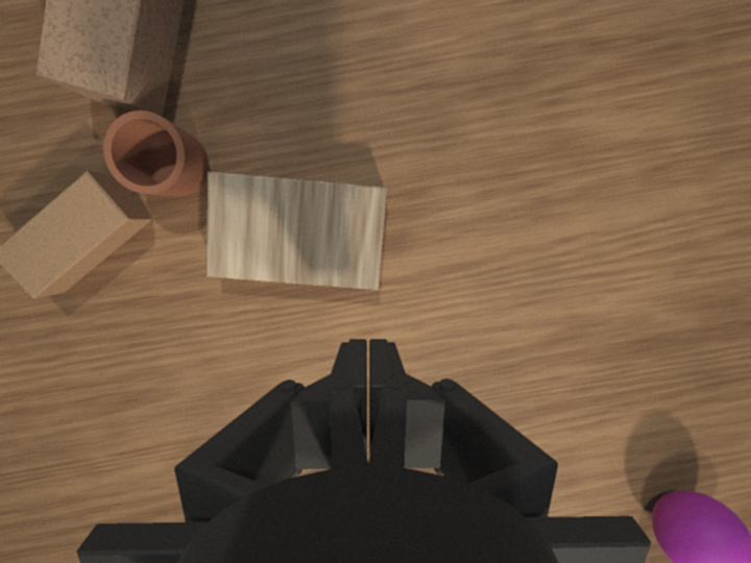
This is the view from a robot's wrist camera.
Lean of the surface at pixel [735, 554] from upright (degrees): 68
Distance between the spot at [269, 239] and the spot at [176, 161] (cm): 5
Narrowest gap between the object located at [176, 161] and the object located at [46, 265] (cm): 1
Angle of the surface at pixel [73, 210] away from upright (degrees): 90
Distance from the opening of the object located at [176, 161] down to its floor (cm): 2
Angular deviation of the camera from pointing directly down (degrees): 9
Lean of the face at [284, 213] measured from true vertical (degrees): 90
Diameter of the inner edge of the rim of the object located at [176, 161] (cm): 3
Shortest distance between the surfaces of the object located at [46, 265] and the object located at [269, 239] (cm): 3
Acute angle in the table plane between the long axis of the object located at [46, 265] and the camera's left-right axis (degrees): 38
